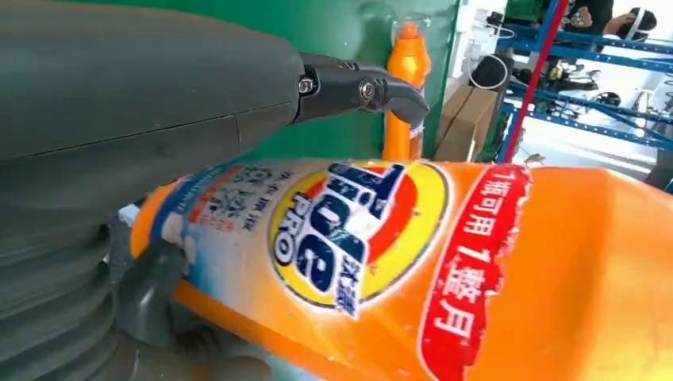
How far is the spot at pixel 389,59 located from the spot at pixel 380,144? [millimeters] My estimate is 179 millimeters.
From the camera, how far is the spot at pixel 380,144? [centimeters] Depth: 70.7 centimeters.
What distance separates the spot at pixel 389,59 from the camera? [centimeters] The camera is 58.4 centimeters from the spot at pixel 389,59.
